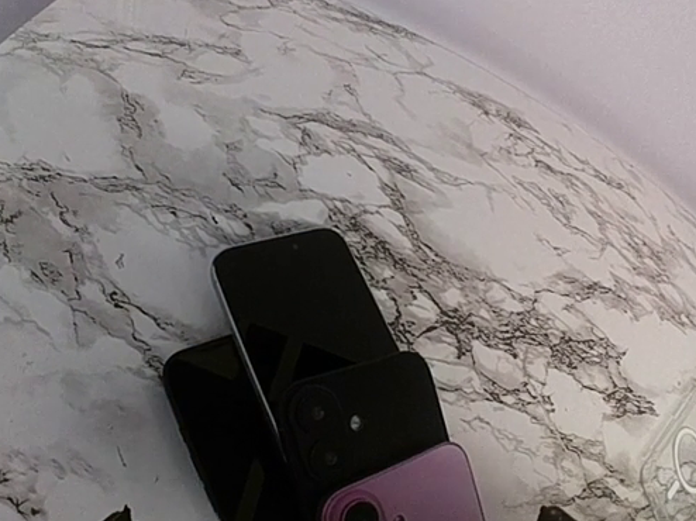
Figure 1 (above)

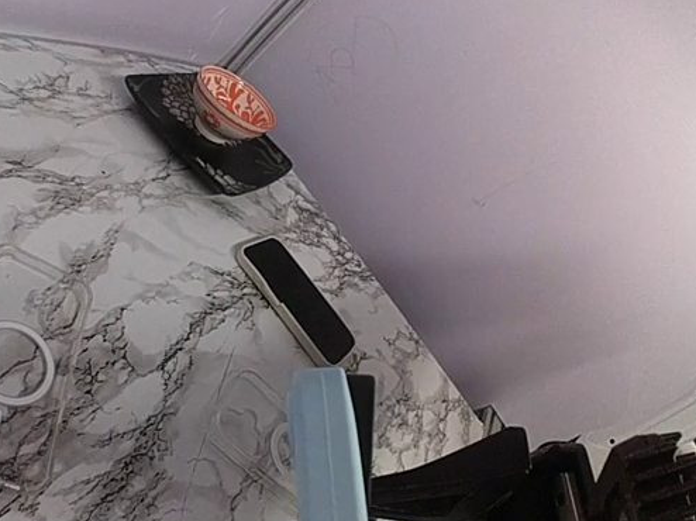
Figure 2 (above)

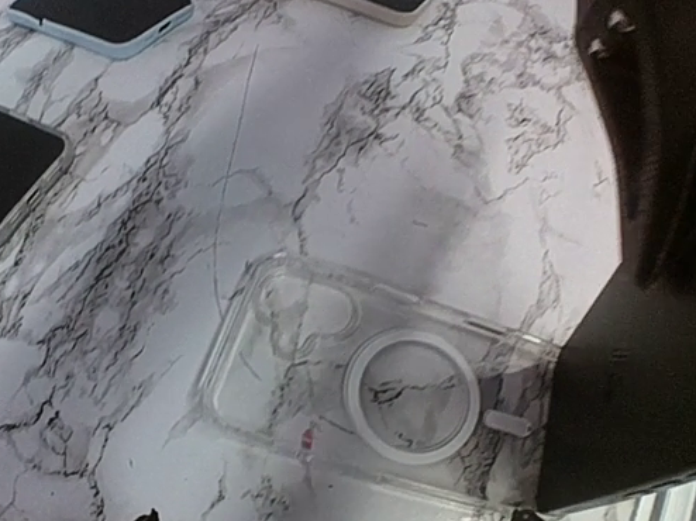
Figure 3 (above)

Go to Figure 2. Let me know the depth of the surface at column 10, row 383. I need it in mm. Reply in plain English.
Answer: 218 millimetres or so.
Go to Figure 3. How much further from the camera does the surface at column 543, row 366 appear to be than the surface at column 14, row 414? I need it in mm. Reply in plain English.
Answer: Roughly 46 millimetres.
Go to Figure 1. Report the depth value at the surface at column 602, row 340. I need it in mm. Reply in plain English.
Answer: The depth is 313 millimetres.
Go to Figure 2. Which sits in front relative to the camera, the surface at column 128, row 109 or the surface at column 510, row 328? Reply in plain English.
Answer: The surface at column 128, row 109 is closest.
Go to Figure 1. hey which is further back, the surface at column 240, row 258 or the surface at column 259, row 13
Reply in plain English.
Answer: That would be the surface at column 259, row 13.
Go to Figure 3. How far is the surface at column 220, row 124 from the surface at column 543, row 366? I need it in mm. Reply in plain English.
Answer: Just about 199 millimetres.
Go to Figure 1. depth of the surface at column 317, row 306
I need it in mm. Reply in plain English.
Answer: The camera is 214 millimetres from the surface at column 317, row 306.
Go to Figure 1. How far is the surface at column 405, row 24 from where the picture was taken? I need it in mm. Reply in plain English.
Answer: Around 447 millimetres.
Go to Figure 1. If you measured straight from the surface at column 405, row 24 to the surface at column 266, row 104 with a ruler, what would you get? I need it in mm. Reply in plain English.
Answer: Roughly 229 millimetres in a straight line.
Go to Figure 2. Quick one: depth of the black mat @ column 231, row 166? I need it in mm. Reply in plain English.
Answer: Close to 548 millimetres.
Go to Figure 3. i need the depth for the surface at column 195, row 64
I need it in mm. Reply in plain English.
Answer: That's 264 millimetres.
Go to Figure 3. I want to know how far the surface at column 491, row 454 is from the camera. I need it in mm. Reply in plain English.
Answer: Depth: 173 millimetres.
